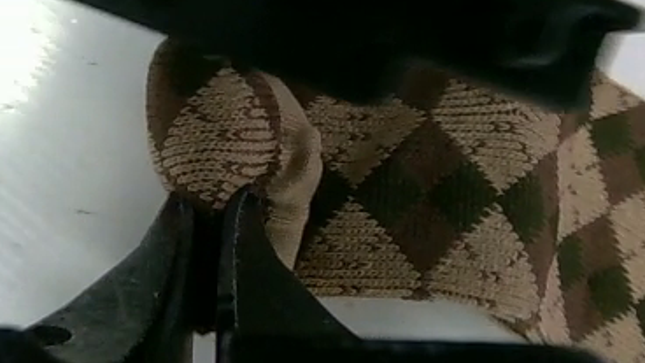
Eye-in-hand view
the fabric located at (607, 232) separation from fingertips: 10 centimeters
